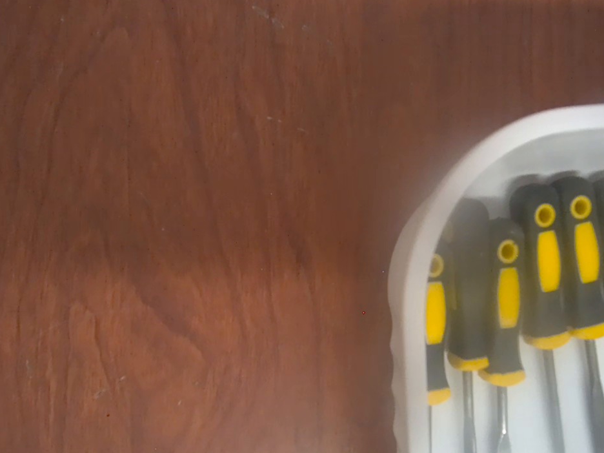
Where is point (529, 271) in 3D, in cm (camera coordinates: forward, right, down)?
(15.6, 8.7, 1.6)

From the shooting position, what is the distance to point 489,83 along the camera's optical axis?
17.3 cm

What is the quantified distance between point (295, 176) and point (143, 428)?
0.108m

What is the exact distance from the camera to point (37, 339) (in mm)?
170

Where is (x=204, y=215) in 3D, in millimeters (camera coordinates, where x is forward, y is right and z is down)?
(172, -36, -3)

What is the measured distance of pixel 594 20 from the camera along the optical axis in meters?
0.174

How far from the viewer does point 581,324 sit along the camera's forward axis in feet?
0.512

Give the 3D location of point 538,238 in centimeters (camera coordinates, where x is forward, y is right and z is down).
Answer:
(15.3, 8.9, 0.4)

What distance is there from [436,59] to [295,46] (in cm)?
5.7

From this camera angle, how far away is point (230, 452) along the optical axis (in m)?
0.172

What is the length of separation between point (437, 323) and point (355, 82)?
9.3 cm

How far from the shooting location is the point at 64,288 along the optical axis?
171 millimetres

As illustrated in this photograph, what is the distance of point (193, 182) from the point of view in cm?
17.1

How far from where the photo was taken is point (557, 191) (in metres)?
0.154

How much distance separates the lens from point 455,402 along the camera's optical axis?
0.566ft

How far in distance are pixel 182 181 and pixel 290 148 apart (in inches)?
1.68

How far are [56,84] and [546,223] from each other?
0.186 m

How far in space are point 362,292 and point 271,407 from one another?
0.056m
